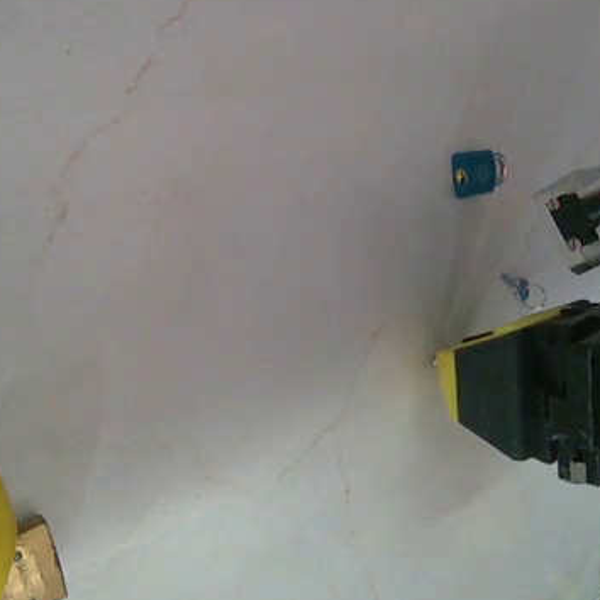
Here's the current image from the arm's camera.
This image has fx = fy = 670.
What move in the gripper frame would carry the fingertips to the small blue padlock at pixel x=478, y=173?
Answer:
Right: 9.3 centimetres, down: 4.3 centimetres and forward: 27.6 centimetres.
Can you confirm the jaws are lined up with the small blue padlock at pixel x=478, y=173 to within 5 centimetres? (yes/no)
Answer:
No.
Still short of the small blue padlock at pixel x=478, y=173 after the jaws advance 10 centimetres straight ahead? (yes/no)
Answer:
Yes.
